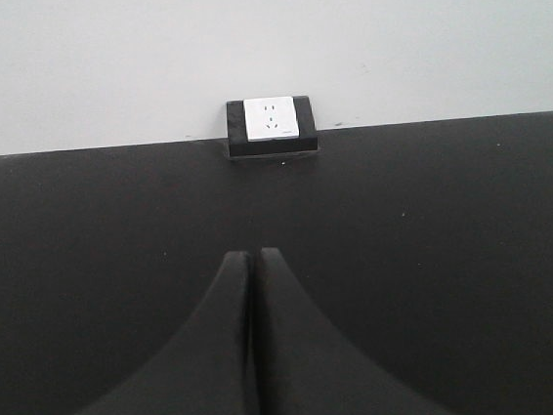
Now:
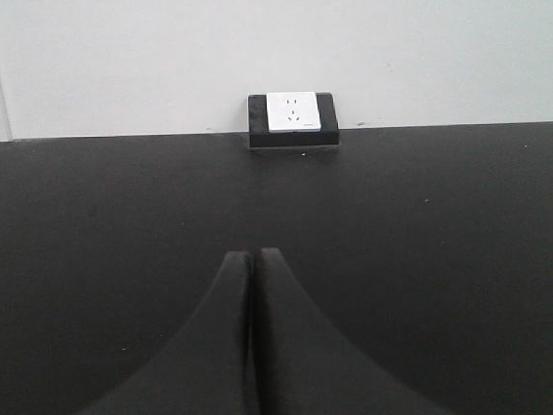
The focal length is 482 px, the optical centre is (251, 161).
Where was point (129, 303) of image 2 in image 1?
[118, 345]
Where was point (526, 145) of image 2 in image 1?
[498, 143]
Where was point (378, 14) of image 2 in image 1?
[351, 16]
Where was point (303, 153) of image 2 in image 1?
[283, 162]
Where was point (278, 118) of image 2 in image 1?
[257, 126]
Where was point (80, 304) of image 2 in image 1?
[70, 349]
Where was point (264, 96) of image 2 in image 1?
[241, 102]
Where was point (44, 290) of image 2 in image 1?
[33, 335]
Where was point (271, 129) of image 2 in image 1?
[250, 138]
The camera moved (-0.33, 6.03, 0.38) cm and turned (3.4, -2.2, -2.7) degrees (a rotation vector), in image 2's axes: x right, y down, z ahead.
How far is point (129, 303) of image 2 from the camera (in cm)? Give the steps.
Same point in image 1: (118, 345)
Lens distortion: small
With the camera's turn undone = (118, 345) rotated by (-3.4, 2.2, 2.7) degrees = (125, 370)
Shift in y = 370 - 303 = 67 px
Pixels from centre = 370 - 161 = 209 px
Depth = (focal length × move down - pixels from centre × move ahead) / shift = (482 × 6.03 - 209 × 0.38) / 67 = (2906.46 - 79.42) / 67 = 2827.04 / 67 = 42.2 cm
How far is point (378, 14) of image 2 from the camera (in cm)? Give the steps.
Same point in image 1: (351, 16)
Lens distortion: small
With the camera's turn undone = (351, 16) rotated by (-3.4, 2.2, 2.7) degrees = (375, 51)
Shift in y = 51 - 14 = 37 px
Pixels from centre = 51 - 161 = -110 px
Depth = (focal length × move down - pixels from centre × move ahead) / shift = (482 × 6.03 - (-110) × 0.38) / 37 = (2906.46 - (-41.8)) / 37 = 2948.26 / 37 = 79.7 cm
